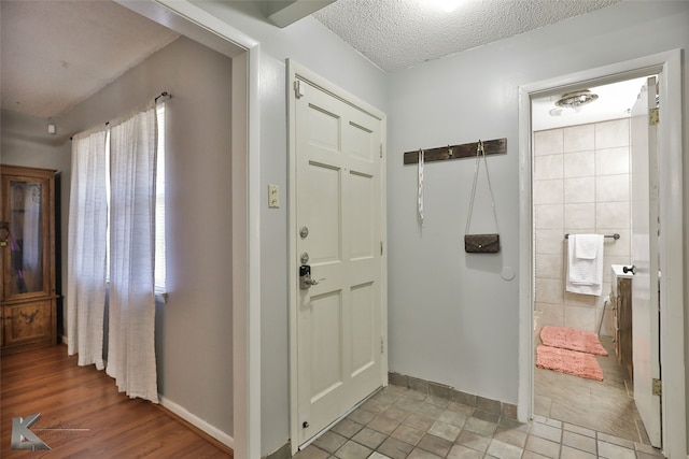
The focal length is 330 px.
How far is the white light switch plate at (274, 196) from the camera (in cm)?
171.9
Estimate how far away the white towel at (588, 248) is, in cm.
379.9
